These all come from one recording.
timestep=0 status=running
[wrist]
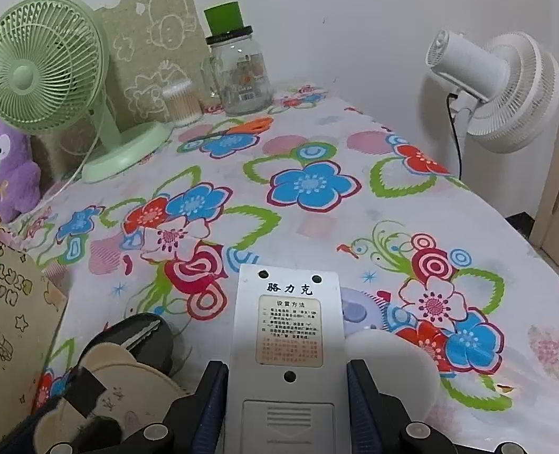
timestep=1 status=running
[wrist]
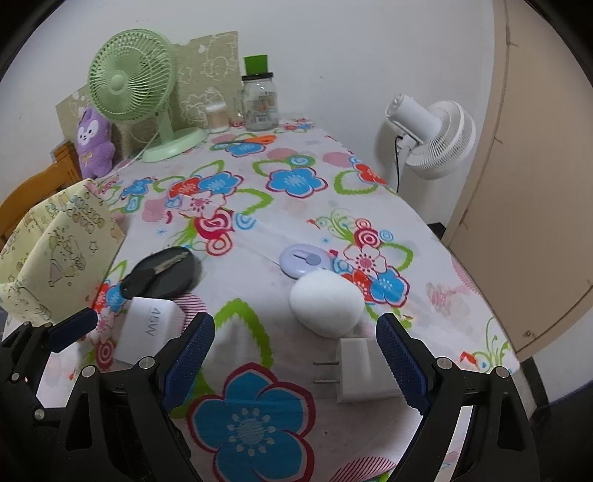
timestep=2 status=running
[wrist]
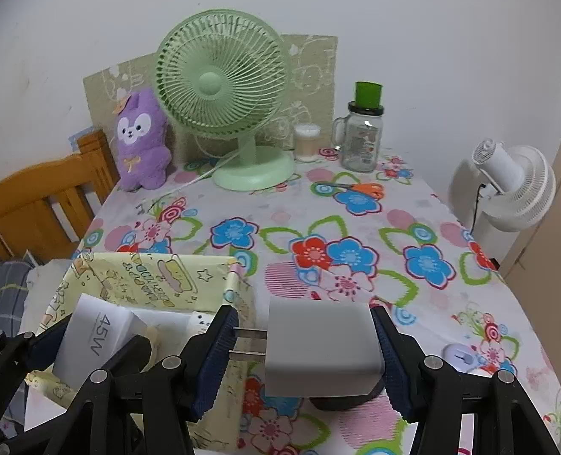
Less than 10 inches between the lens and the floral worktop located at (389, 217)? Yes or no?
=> no
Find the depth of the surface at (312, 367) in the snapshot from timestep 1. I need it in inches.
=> 5.5
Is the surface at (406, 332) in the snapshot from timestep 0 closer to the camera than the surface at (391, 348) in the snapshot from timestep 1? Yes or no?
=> no
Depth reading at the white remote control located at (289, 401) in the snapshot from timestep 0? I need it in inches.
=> 3.8
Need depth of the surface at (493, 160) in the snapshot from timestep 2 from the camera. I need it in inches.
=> 19.3
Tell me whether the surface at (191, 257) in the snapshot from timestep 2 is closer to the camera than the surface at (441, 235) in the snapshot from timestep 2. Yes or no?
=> yes
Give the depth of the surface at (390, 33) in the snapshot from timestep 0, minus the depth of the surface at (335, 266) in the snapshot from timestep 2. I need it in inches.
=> 10.1
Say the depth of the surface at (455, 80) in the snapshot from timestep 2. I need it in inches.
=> 19.9
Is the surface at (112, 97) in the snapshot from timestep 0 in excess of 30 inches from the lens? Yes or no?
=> no
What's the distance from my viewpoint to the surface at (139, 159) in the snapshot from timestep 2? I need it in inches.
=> 18.6
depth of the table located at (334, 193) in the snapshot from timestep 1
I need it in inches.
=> 10.8
